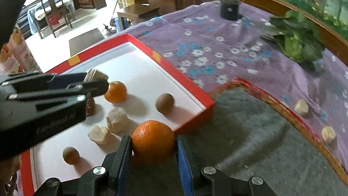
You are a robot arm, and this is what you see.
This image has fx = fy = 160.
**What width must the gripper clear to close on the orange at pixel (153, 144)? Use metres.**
0.032 metres

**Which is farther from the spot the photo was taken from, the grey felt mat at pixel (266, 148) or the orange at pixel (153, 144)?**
the grey felt mat

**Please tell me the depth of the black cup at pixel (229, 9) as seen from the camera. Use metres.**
0.377 metres

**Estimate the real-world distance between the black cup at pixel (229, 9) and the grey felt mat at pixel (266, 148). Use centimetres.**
40.4 centimetres

